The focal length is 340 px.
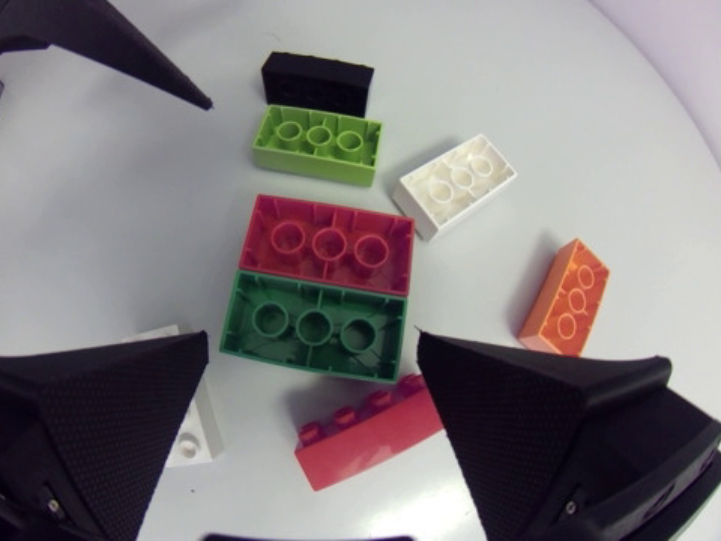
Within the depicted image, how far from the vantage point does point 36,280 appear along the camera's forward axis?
0.143 metres

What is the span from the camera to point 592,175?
0.679 ft

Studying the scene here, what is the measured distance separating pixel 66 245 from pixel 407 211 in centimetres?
20.4

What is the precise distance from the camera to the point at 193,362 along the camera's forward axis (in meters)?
0.094

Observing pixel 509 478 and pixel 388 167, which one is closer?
pixel 509 478

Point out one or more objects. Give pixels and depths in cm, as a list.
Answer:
- dark green brick (313, 326): 12.2 cm
- small red brick (364, 430): 11.9 cm

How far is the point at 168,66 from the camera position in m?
0.075

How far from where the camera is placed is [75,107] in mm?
182

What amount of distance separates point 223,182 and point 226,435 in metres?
0.133

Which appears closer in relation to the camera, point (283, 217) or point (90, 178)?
point (283, 217)

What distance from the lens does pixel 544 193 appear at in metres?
0.195

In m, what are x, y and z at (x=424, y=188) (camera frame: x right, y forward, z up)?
(0.032, 0.165, 0.040)

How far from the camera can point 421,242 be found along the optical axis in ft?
0.576

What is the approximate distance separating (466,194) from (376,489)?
0.151 m

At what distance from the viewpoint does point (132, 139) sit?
177 millimetres

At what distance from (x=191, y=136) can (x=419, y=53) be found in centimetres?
17.8

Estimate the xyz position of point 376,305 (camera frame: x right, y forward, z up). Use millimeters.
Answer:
(6, 127, -13)

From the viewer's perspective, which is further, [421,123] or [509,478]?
[421,123]
